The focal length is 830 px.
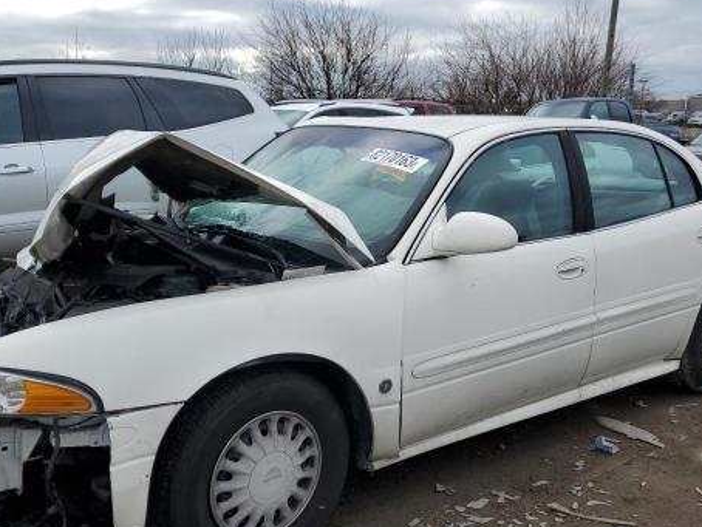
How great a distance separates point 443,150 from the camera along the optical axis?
3613 mm

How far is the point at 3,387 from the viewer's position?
8.16 ft

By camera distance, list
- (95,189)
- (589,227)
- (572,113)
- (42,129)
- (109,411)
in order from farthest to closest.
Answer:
(572,113)
(42,129)
(589,227)
(95,189)
(109,411)

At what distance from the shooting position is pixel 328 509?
10.1ft

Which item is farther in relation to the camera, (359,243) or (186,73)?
(186,73)

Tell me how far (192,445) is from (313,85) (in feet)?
97.9

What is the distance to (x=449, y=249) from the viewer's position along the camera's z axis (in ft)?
10.6

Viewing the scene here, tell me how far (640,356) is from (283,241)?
209 centimetres

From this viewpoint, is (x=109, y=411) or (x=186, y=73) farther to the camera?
(x=186, y=73)

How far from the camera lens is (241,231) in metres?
3.55

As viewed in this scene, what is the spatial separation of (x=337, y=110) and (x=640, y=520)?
10137 millimetres

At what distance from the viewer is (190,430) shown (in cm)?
268

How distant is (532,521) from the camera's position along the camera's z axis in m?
3.42

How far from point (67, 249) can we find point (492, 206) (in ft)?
5.91

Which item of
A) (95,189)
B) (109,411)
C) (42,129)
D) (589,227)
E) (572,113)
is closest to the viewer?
(109,411)

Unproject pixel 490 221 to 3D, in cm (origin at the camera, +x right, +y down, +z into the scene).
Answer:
(54, -16, 323)

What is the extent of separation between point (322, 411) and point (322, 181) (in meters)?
1.19

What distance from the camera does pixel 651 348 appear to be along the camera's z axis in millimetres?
4372

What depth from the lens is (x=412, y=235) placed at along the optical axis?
3300mm

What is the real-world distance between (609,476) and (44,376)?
8.63 feet

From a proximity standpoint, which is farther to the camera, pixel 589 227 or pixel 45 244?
pixel 589 227

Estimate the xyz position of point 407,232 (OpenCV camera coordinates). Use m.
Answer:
(0.22, -0.12, 3.31)

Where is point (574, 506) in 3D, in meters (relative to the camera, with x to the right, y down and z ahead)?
(0.96, 1.05, 3.57)
